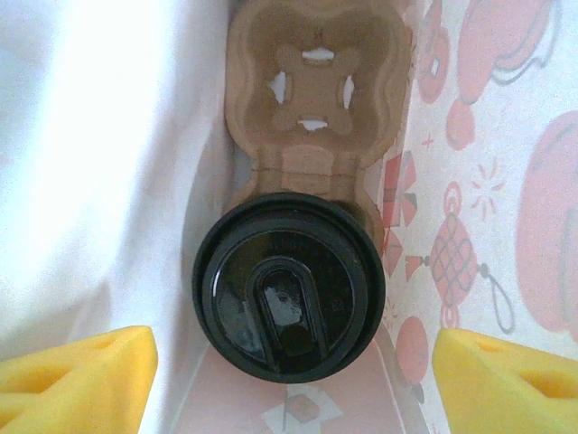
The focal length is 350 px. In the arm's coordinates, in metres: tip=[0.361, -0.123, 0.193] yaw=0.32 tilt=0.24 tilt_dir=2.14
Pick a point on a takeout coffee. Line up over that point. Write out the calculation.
Takeout coffee: pixel (289, 285)
Spot straight below the gripper: (302, 266)
Error right in the picture: about -0.005 m
Error up in the picture: about -0.009 m
Picture right, in the arm's axes = (cos(yaw), sin(yaw)) = (cos(0.32), sin(0.32)) = (0.949, 0.315)
Picture up, in the arm's axes = (-sin(yaw), cos(yaw)) = (-0.315, 0.949)
Move = error right * picture right + error up * picture up = -0.005 * (0.949, 0.315) + (-0.009) * (-0.315, 0.949) = (-0.002, -0.010) m
Target = tip + move = (0.361, -0.123) + (-0.002, -0.010) = (0.359, -0.133) m
Distance to move = sqrt((-0.002)^2 + (-0.010)^2) = 0.010 m
Lined up already (within 0.02 m)? 0.010 < 0.02, so yes
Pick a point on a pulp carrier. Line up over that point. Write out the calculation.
Pulp carrier: pixel (312, 81)
Spot straight below the gripper: (302, 266)
Error right in the picture: about 0.001 m
Error up in the picture: about 0.088 m
Picture right, in the arm's axes = (cos(yaw), sin(yaw)) = (cos(0.32), sin(0.32)) = (0.949, 0.315)
Picture up, in the arm's axes = (-sin(yaw), cos(yaw)) = (-0.315, 0.949)
Move = error right * picture right + error up * picture up = 0.001 * (0.949, 0.315) + 0.088 * (-0.315, 0.949) = (-0.027, 0.084) m
Target = tip + move = (0.361, -0.123) + (-0.027, 0.084) = (0.334, -0.039) m
Distance to move = sqrt((-0.027)^2 + 0.084^2) = 0.088 m
Lined up already (within 0.02 m)? 0.088 >= 0.02, so no
